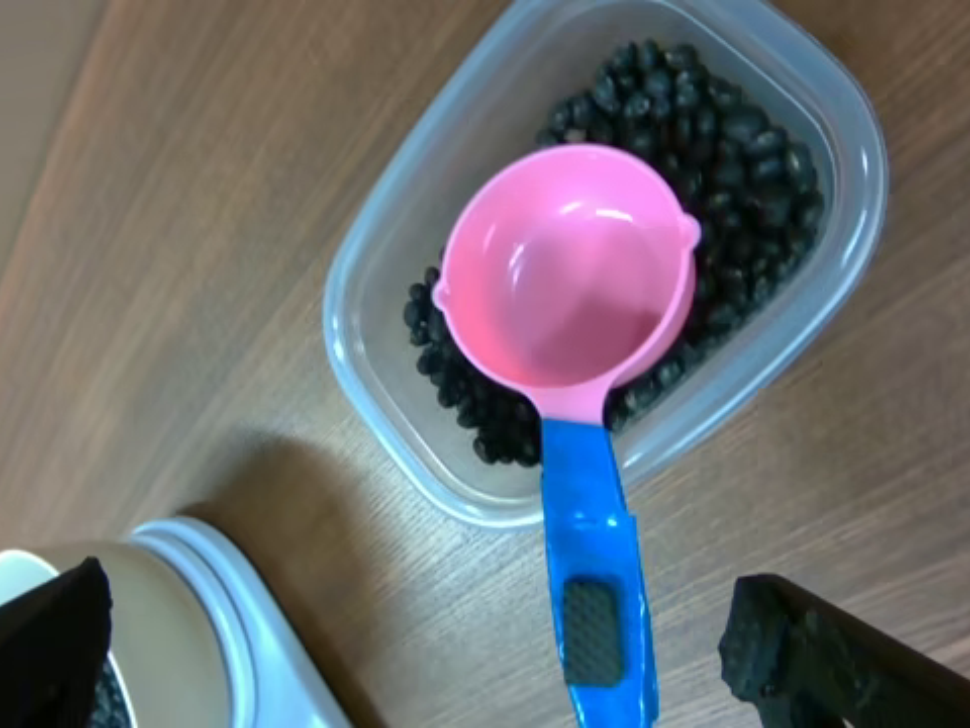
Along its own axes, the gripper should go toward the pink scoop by 2 inches right and 0 inches up.
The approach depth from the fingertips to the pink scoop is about 5 inches.
